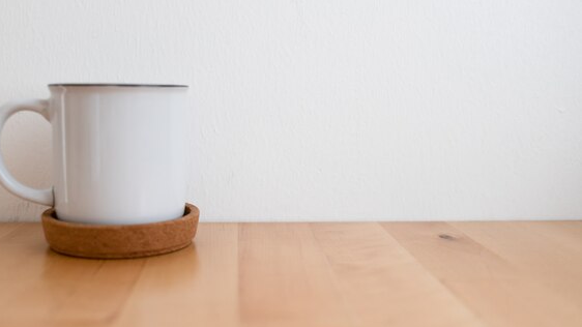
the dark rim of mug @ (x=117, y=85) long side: 0.083 m
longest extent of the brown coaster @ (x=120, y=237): 0.088 m
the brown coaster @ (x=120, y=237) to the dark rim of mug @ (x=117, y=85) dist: 0.091 m
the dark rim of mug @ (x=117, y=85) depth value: 0.580 m
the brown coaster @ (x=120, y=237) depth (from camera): 0.583 m
